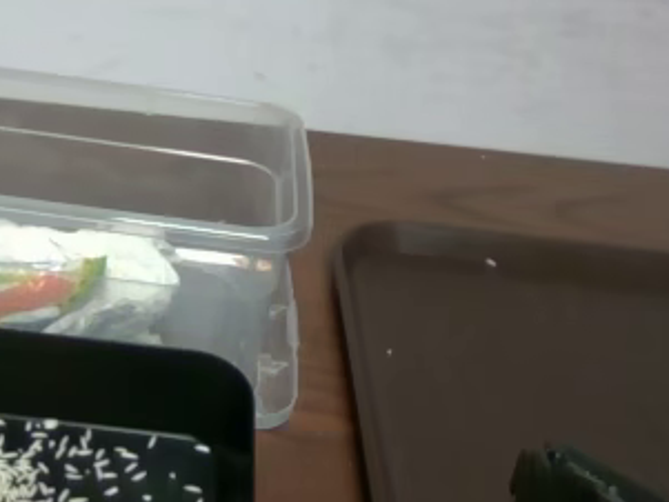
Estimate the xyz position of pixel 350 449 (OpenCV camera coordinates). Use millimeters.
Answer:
(5, 88, 327)

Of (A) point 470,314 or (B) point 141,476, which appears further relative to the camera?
(A) point 470,314

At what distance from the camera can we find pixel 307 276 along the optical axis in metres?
0.437

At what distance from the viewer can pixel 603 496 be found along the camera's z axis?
8.4cm

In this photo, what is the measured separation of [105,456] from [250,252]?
0.354 ft

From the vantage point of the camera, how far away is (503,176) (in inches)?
24.11

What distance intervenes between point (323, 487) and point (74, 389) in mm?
112

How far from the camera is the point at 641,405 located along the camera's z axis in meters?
0.396

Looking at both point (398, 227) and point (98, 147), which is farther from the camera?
point (398, 227)

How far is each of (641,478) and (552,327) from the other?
4.21 inches

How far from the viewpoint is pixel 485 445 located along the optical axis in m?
0.348

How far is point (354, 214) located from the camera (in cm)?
51.3

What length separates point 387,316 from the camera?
0.416m

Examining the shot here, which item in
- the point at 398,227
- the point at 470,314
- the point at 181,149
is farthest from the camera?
the point at 398,227

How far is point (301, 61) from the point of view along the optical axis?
0.593m

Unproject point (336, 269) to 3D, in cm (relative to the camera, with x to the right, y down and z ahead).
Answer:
(-0.1, 1.1, 43.3)

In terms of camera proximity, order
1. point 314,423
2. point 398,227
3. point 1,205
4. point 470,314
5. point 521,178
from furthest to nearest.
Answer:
point 521,178 > point 398,227 > point 470,314 > point 314,423 > point 1,205

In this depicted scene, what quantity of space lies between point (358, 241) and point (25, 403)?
23.9cm

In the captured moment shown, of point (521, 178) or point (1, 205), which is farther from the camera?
point (521, 178)

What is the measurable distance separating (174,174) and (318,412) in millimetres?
155

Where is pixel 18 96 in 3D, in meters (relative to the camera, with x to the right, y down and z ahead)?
(-0.173, -0.085, 0.372)

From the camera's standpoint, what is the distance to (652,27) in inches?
24.28

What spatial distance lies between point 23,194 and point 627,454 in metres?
0.345
